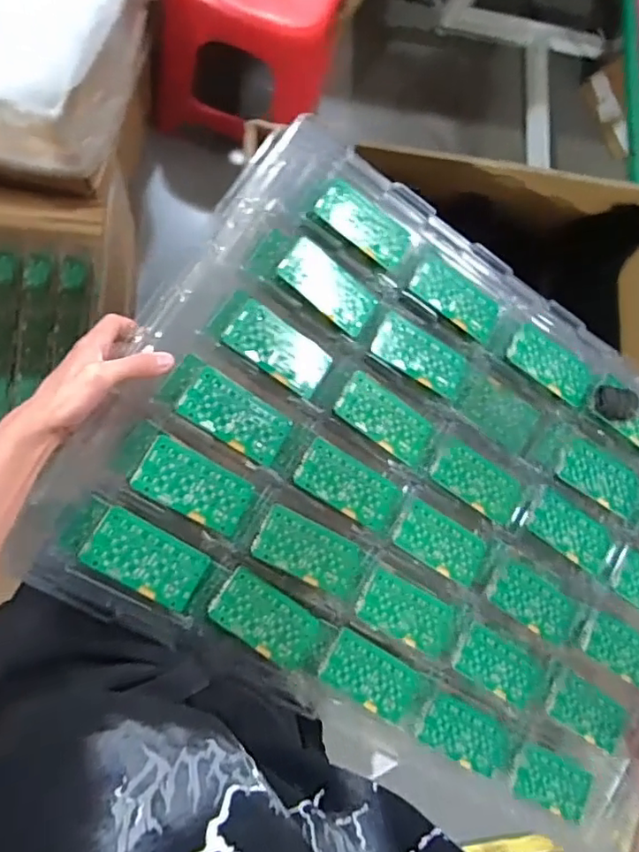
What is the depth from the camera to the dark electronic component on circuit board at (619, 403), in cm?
58.4
